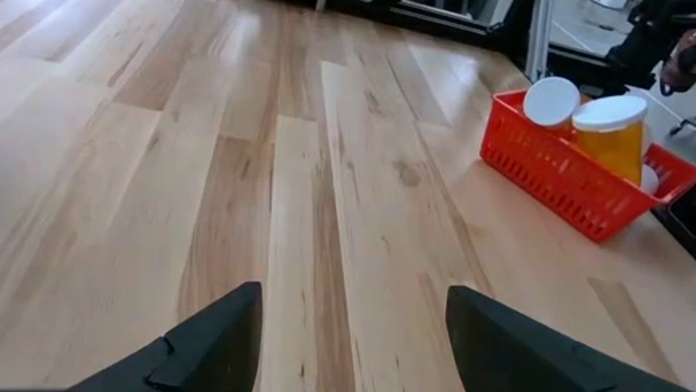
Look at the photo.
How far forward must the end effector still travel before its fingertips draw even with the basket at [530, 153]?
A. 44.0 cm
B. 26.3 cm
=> B. 26.3 cm
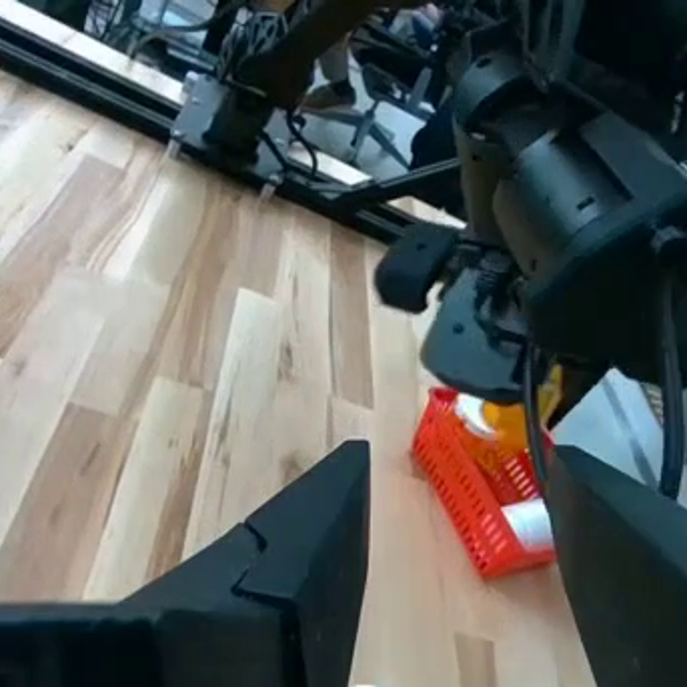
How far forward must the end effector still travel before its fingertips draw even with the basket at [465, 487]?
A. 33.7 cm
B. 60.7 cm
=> A. 33.7 cm
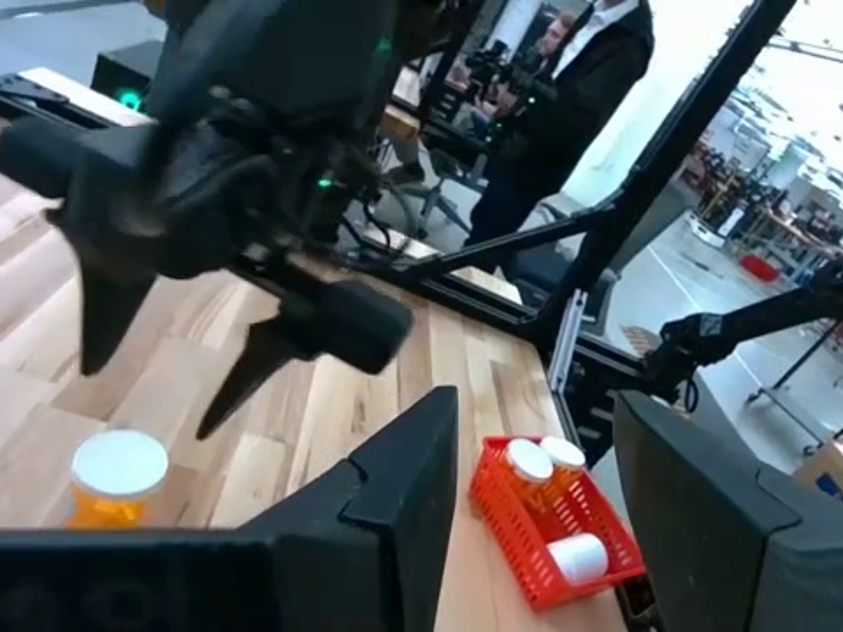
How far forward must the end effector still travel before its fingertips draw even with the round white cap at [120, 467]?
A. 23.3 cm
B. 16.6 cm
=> B. 16.6 cm
